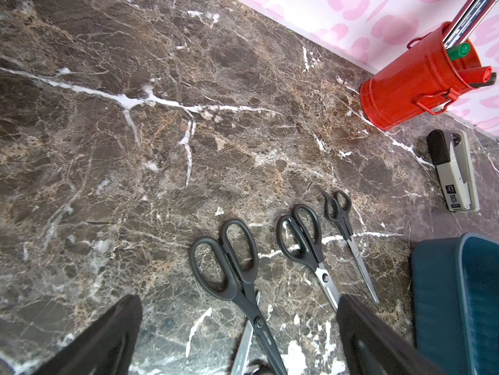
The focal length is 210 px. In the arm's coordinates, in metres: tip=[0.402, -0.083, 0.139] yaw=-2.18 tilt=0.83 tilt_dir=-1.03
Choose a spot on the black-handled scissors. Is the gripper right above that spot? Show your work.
Black-handled scissors: at (237, 291)
Spot straight below the gripper: (185, 276)
Error right in the image: about 0.051 m
Error up in the image: about -0.014 m
Image right, in the arm's axes = (cos(yaw), sin(yaw)) = (cos(-2.18), sin(-2.18)) = (-0.572, -0.820)
Image up, in the arm's axes = (-sin(yaw), cos(yaw)) = (0.820, -0.572)
Move = error right * image right + error up * image up = 0.051 * (-0.572, -0.820) + (-0.014) * (0.820, -0.572) = (-0.041, -0.034) m
Goal = tip + move = (0.402, -0.083) + (-0.041, -0.034) = (0.361, -0.117) m
Distance to move = sqrt((-0.041)^2 + (-0.034)^2) = 0.053 m
Lined up (within 0.02 m)? 0.053 >= 0.02, so no
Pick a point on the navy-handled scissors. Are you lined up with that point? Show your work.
Navy-handled scissors: at (310, 257)
Spot straight below the gripper: (185, 276)
Error right in the image: about 0.144 m
Error up in the image: about 0.016 m
Image right, in the arm's axes = (cos(yaw), sin(yaw)) = (cos(-2.18), sin(-2.18)) = (-0.572, -0.820)
Image up, in the arm's axes = (-sin(yaw), cos(yaw)) = (0.820, -0.572)
Move = error right * image right + error up * image up = 0.144 * (-0.572, -0.820) + 0.016 * (0.820, -0.572) = (-0.069, -0.127) m
Goal = tip + move = (0.402, -0.083) + (-0.069, -0.127) = (0.333, -0.210) m
Distance to move = sqrt((-0.069)^2 + (-0.127)^2) = 0.145 m
Lined up (within 0.02 m)? 0.145 >= 0.02, so no
